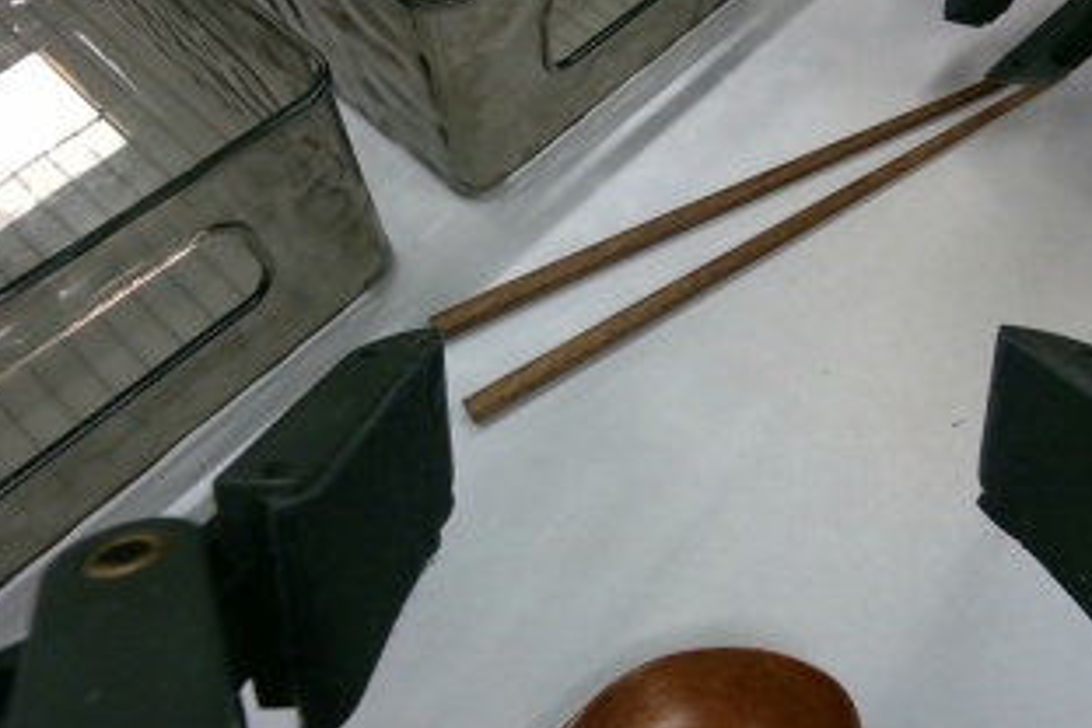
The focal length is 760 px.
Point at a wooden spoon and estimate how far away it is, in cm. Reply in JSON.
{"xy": [705, 694], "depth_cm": 17.1}
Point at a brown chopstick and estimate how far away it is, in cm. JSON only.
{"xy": [491, 400], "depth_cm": 20.6}
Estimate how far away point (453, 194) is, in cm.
24.2
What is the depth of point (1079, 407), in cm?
8.1
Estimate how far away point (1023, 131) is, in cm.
27.4
